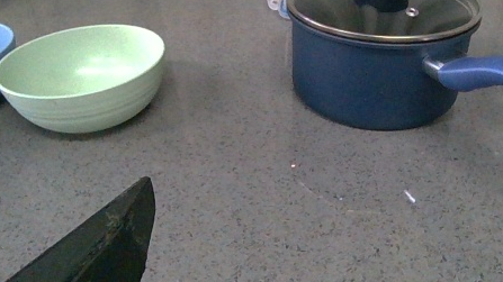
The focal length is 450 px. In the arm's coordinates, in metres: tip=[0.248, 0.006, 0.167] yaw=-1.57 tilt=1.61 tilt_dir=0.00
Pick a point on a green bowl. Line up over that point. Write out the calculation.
Green bowl: pixel (79, 74)
Spot straight below the gripper: below the image
Gap right in the image ≈ -0.222 m
Gap up in the image ≈ 0.314 m
Image right, in the arm's axes = (cos(yaw), sin(yaw)) = (cos(-1.57), sin(-1.57)) = (0.001, -1.000)
Image up, in the arm's axes = (-sin(yaw), cos(yaw)) = (1.000, 0.001)
Move = gap right · image right + gap up · image up = -0.222 · (0.001, -1.000) + 0.314 · (1.000, 0.001) = (0.314, 0.222) m
Target = tip + move = (0.248, 0.006) + (0.314, 0.222) = (0.562, 0.228) m
Distance to move = √(0.314² + 0.222²) = 0.385 m
Lined up before the move (within 0.02 m)? 0.385 ≥ 0.02, so no
